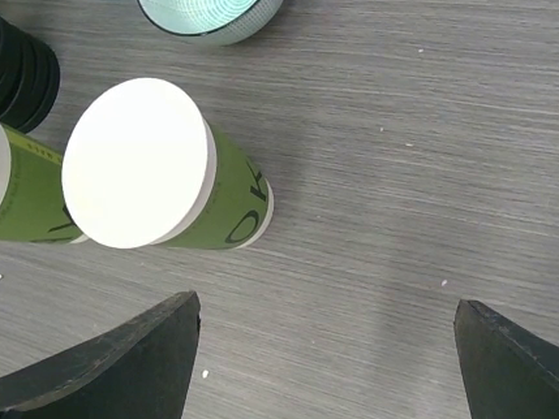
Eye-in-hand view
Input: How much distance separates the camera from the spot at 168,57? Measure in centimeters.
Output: 41.8
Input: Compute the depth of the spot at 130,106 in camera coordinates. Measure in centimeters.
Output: 27.8
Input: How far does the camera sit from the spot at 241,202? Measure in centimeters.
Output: 30.2
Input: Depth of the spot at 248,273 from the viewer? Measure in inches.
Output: 13.8
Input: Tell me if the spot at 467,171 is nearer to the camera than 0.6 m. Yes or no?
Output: Yes
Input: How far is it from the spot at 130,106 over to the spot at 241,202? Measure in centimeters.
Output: 7.8
